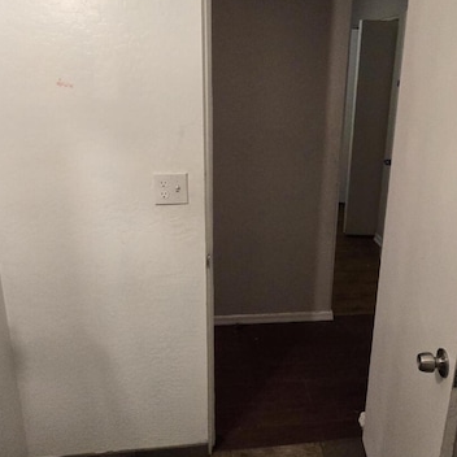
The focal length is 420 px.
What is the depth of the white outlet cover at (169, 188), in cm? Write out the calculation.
Endpoints: (154, 189), (188, 189)
Physical size ≈ 11.7 cm
Apparent size = 188 - 154 = 34 px
Distance = focal length · physical size / apparent size = 420 · 11.7 / 34 = 144.5 cm
